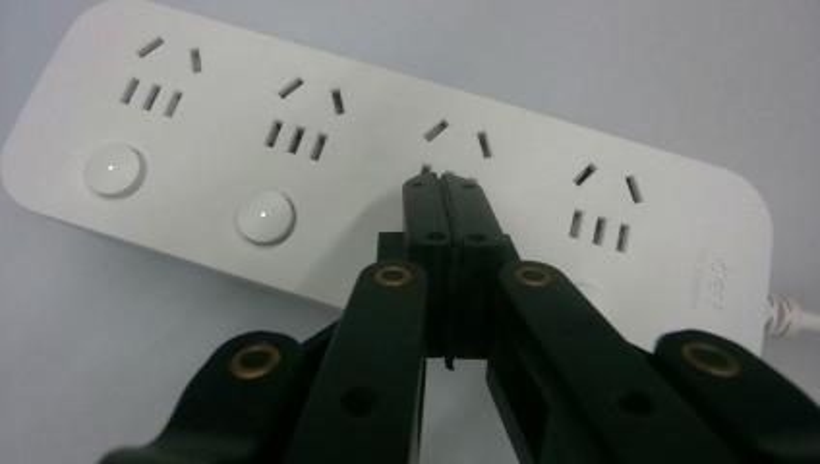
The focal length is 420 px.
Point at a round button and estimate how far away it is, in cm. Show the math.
Pixel: (265, 215)
Opposite edges: (239, 231), (291, 205)
Apparent size = sqrt((291 - 239)^2 + (231 - 205)^2) = 58 px
Physical size ≈ 1.5 cm
Distance = focal length * physical size / apparent size = 420 * 1.5 / 58 = 10.9 cm
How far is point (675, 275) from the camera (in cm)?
10.9
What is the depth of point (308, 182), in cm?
11.2
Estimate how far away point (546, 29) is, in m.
0.160
